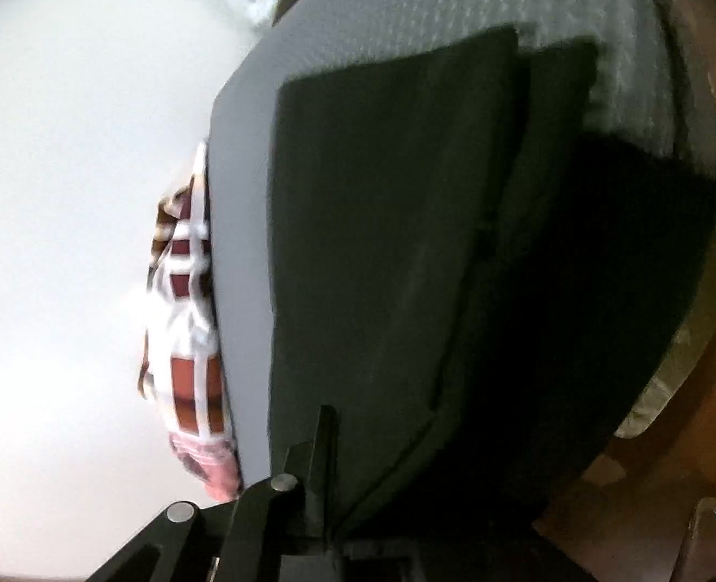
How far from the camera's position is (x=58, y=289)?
50.4cm

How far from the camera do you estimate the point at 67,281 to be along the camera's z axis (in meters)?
0.513

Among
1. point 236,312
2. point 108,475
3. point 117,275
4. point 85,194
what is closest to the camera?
point 236,312

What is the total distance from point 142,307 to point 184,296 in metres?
0.193

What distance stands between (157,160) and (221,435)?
22.33 inches

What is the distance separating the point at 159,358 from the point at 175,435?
193 millimetres

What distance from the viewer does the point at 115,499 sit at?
2.305 feet

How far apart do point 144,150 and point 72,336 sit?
1.420 feet

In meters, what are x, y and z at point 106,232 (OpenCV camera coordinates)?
(-0.500, -0.135, 0.533)

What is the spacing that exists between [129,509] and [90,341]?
25.35 inches

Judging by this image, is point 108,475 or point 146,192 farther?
point 108,475

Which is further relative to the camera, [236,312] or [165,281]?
[165,281]

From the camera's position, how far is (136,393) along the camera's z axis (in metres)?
0.665

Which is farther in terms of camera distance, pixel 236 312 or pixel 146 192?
pixel 146 192

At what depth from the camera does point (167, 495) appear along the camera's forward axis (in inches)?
31.37

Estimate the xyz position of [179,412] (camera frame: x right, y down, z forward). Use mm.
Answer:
(-347, 229, 557)

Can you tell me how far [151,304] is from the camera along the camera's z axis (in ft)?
1.808

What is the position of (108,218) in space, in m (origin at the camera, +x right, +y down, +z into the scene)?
(-0.493, -0.161, 0.526)

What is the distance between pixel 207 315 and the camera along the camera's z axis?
0.538 meters

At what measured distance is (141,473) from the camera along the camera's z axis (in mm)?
729

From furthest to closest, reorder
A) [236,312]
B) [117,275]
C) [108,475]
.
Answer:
[108,475]
[117,275]
[236,312]

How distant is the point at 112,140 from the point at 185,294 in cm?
36.0

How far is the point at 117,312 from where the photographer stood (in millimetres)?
593
